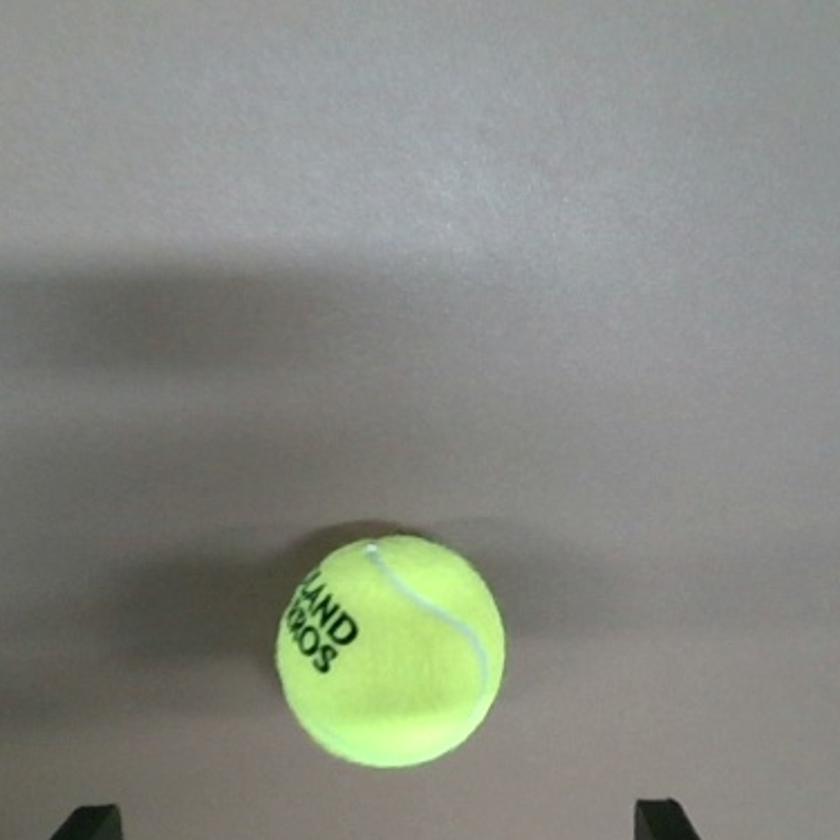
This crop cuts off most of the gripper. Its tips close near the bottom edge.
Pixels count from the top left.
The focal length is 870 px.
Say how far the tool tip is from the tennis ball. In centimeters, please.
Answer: 7.3 cm
